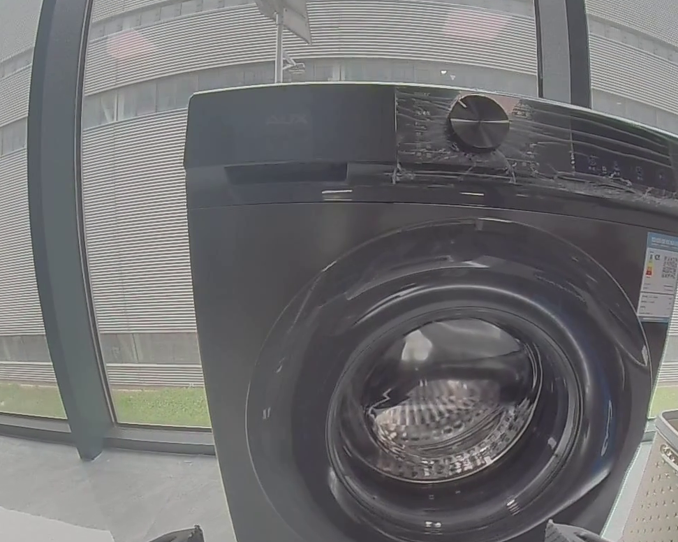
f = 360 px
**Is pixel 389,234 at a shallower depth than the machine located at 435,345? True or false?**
true

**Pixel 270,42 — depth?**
96.3 cm

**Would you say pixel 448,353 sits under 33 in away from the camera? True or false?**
true

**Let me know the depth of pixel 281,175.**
35.5 cm

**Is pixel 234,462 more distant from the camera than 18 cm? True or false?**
true

